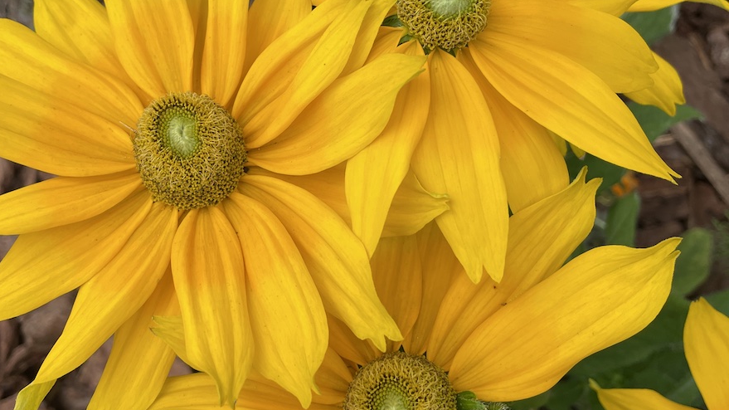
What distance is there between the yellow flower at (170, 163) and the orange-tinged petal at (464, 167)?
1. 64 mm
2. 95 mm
1
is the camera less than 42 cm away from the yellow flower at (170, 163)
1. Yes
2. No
1
